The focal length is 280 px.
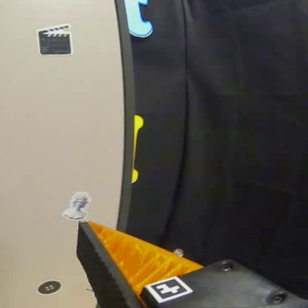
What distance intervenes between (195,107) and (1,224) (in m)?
0.973

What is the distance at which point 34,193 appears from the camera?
1.131 ft

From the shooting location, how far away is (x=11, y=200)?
12.97 inches

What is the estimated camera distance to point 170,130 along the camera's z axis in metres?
1.153

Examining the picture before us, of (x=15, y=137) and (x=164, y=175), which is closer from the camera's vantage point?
(x=15, y=137)

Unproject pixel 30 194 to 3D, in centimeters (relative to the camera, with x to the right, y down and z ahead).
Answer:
(-15.9, 6.6, 34.2)

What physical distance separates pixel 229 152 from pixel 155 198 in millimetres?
380

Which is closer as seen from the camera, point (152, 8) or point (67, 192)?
point (67, 192)

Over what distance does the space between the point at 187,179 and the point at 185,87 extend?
1.450 feet

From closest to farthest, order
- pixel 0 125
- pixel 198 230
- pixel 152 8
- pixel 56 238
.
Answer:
pixel 0 125 → pixel 56 238 → pixel 152 8 → pixel 198 230

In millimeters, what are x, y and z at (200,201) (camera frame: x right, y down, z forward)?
(221, 237, 1229)

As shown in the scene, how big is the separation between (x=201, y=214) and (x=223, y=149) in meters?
0.328

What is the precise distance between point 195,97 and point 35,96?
0.925 m

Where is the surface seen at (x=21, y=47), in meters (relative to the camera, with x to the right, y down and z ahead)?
(-0.154, -0.150, 0.288)

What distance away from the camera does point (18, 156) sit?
319 millimetres

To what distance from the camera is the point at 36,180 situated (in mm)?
342

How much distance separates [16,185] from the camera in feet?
1.077

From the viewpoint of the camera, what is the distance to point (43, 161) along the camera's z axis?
340 millimetres

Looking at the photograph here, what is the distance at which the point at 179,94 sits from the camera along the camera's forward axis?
3.721 ft

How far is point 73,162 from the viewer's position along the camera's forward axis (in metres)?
0.364

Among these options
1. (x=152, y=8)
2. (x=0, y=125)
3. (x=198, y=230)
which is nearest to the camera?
(x=0, y=125)

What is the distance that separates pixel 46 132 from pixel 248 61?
0.888 m

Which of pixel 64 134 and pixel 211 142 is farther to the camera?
pixel 211 142
